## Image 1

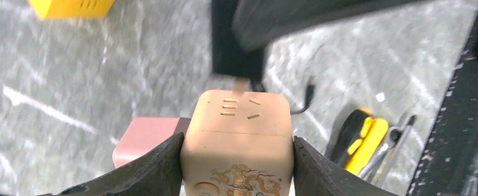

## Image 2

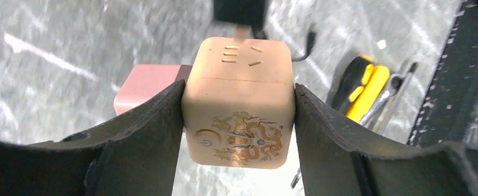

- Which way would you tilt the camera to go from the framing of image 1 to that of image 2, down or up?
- down
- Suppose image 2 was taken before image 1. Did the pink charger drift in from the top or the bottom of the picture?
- the top
